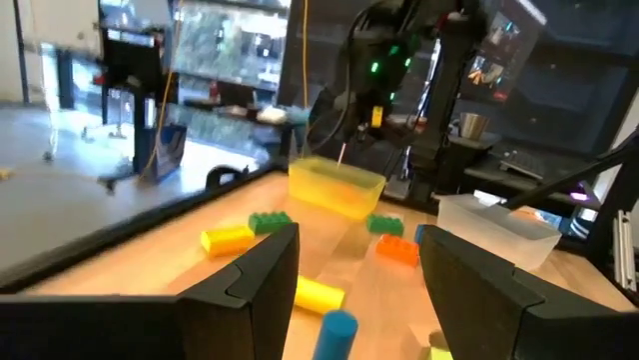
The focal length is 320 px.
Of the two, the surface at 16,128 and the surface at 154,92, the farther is the surface at 16,128.
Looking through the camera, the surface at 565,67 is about 8.7 ft away.
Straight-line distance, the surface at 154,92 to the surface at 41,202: 3.5 ft.
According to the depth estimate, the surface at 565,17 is 8.5 ft from the camera.
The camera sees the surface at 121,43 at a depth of 7.4 ft.
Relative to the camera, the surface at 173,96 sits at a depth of 7.8 ft.
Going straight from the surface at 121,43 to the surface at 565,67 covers 11.4 ft.
